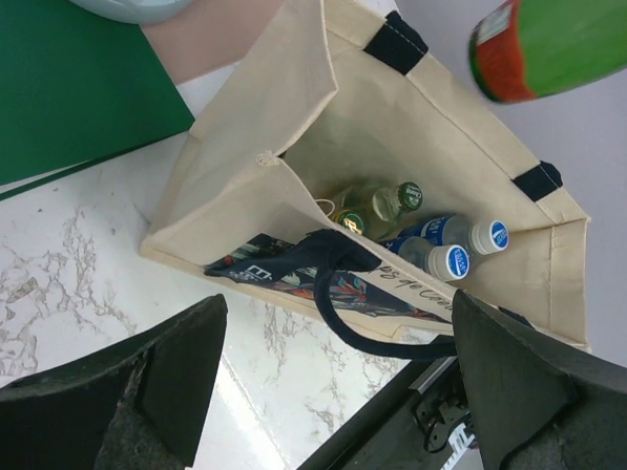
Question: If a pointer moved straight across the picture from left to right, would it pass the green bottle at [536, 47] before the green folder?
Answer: no

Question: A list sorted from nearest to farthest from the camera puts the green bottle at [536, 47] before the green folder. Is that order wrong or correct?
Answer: correct

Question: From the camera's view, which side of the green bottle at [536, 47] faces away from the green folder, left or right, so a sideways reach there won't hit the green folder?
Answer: right

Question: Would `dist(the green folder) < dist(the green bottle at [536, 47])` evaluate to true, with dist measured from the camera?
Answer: no

